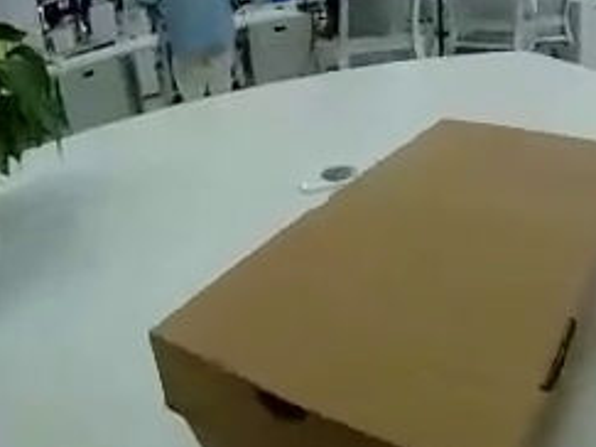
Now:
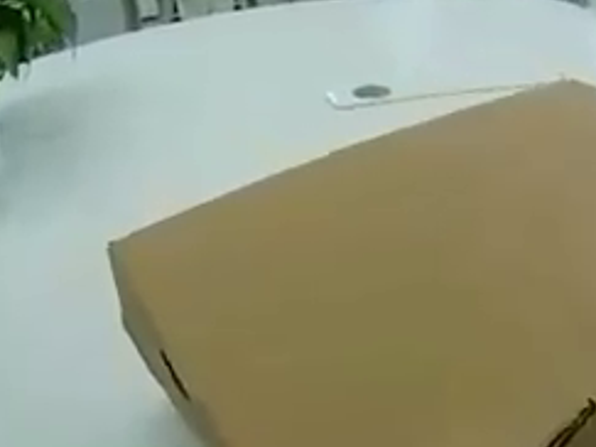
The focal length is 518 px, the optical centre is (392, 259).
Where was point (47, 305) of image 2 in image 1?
[38, 393]
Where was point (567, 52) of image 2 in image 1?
[542, 111]
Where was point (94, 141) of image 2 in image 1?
[84, 233]
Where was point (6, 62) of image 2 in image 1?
out of view
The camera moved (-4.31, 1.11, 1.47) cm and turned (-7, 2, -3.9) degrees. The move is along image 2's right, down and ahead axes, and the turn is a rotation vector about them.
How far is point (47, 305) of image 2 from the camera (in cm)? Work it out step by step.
In image 1: (38, 393)
Lens distortion: too large to triangulate
Estimated depth ≈ 27.6 cm
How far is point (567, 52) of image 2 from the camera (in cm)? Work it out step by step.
In image 1: (542, 111)
Lens distortion: too large to triangulate
Estimated depth ≈ 69.3 cm
